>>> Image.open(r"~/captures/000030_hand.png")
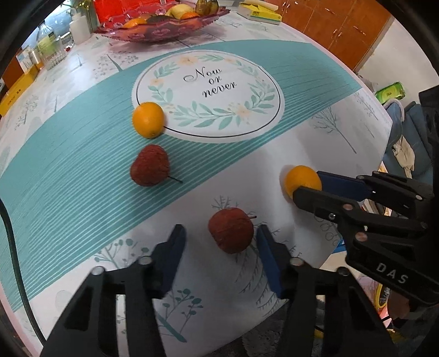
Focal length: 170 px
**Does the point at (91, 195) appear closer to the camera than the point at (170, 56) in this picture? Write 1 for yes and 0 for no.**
1

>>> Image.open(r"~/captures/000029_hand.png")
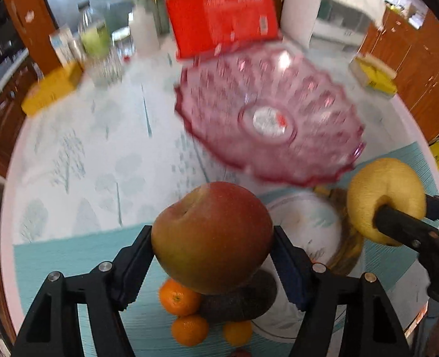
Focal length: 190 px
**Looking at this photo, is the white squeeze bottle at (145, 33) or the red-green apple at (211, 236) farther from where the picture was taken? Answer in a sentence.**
The farther one is the white squeeze bottle.

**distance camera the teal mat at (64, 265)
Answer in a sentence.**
It's about 194 millimeters away.

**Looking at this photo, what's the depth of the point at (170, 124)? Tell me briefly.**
Looks like 291 millimeters.

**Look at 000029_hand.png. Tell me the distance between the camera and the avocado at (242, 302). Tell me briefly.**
Estimated at 159 millimeters.

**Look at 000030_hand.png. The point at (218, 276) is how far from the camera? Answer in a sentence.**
I'd say 120 millimeters.

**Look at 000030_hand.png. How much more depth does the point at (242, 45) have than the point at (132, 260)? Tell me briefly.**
Around 134 millimeters, I think.

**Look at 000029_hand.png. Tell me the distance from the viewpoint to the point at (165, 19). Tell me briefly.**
Around 401 millimeters.

